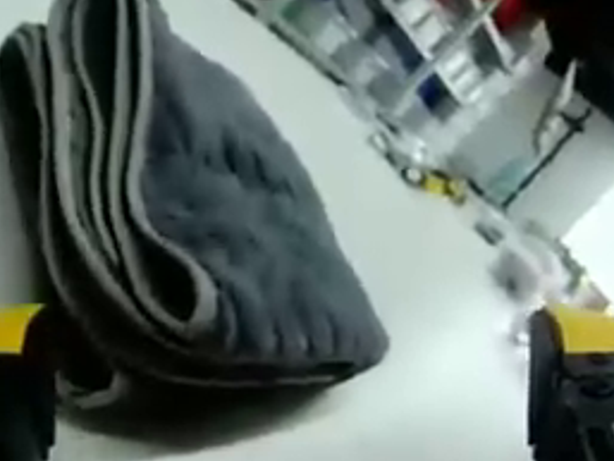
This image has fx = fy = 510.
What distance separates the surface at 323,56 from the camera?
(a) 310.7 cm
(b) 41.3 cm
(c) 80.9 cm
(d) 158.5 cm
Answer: a
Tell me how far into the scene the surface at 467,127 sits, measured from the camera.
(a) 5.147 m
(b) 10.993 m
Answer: a
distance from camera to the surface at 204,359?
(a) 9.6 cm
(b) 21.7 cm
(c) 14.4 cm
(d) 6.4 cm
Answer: c
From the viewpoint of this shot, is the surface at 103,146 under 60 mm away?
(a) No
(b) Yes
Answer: a
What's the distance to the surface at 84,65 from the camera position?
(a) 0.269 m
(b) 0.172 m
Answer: b
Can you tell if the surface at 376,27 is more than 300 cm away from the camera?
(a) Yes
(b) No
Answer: a
